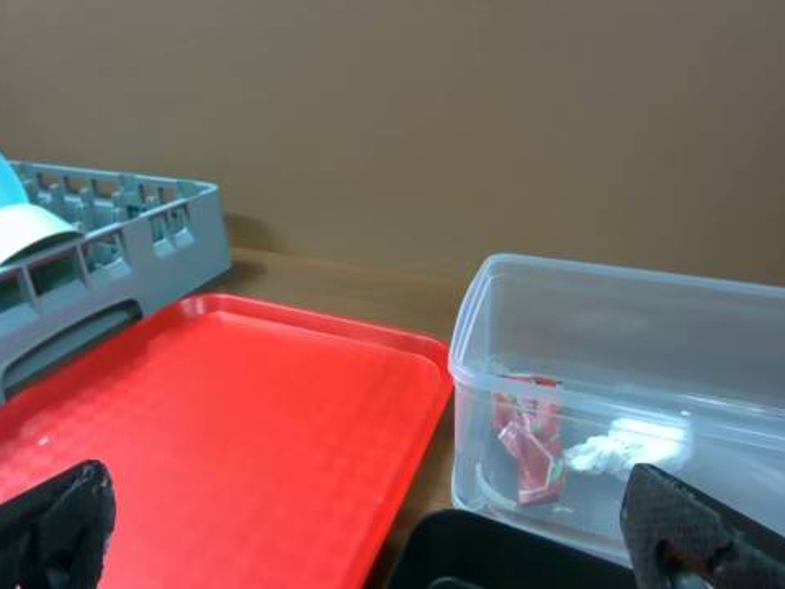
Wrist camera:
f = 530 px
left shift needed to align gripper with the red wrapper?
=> nope
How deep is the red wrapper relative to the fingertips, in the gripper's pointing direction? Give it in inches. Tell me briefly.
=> Around 5.9 inches forward.
